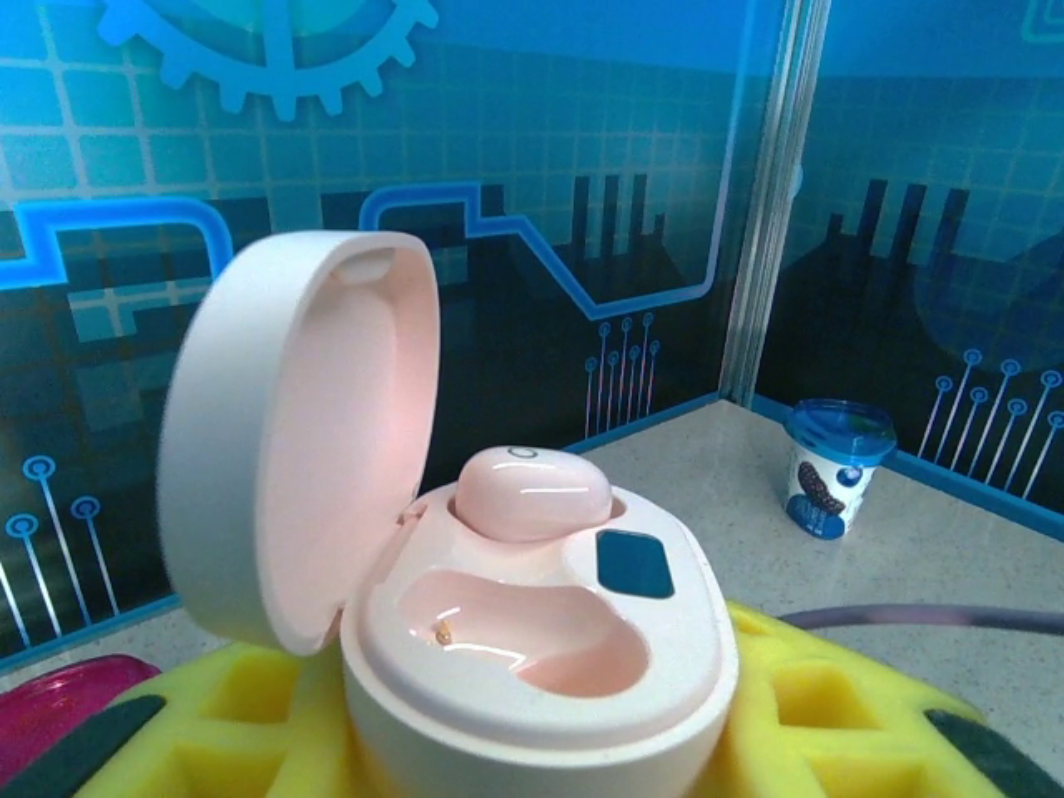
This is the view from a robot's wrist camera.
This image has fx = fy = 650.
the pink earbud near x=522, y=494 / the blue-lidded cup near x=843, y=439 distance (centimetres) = 55.5
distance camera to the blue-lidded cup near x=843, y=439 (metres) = 0.563
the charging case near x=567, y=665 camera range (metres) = 0.063
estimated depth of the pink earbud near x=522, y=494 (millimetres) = 80
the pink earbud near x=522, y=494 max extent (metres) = 0.020
